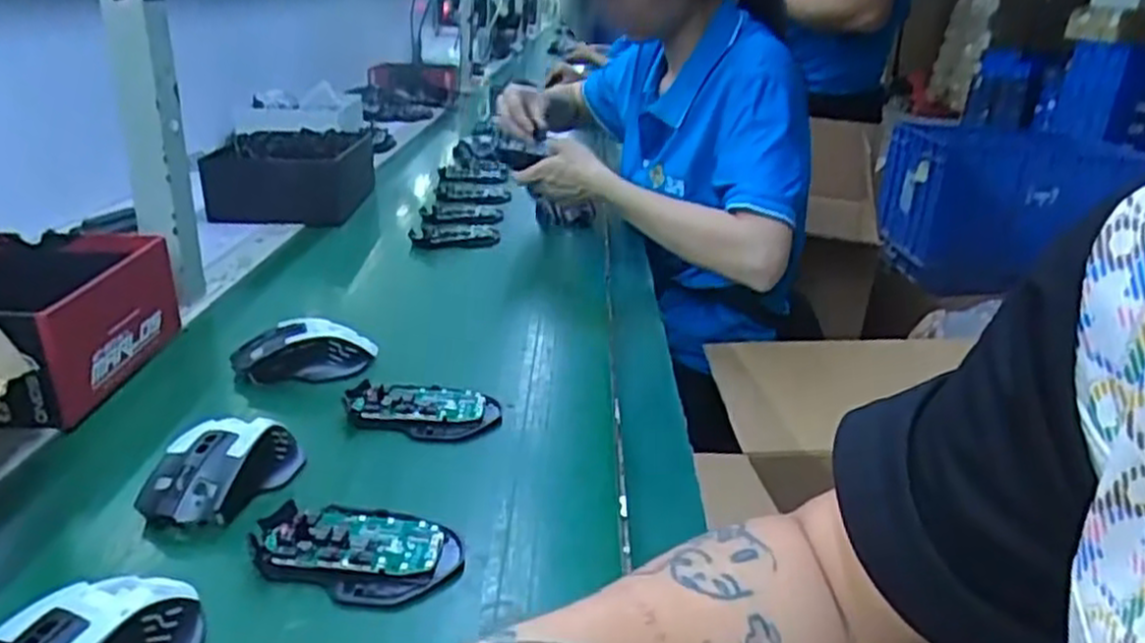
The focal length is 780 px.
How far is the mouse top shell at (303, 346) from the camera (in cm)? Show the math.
Opposite edges: (230, 356), (378, 354)
Physical size ≈ 12.3 cm
Apparent size = √((378 − 230)² + (356 − 354)²) = 148 px
Depth = focal length × physical size / apparent size = 780 × 12.3 / 148 = 64.8 cm
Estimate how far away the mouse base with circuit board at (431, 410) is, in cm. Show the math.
Opposite edges: (344, 405), (501, 419)
Physical size ≈ 11.9 cm
Apparent size = √((501 − 344)² + (419 − 405)²) = 158 px
Depth = focal length × physical size / apparent size = 780 × 11.9 / 158 = 58.7 cm
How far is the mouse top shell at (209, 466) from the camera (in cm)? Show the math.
Opposite edges: (146, 518), (285, 426)
Physical size ≈ 10.7 cm
Apparent size = √((285 − 146)² + (518 − 426)²) = 167 px
Depth = focal length × physical size / apparent size = 780 × 10.7 / 167 = 50.0 cm
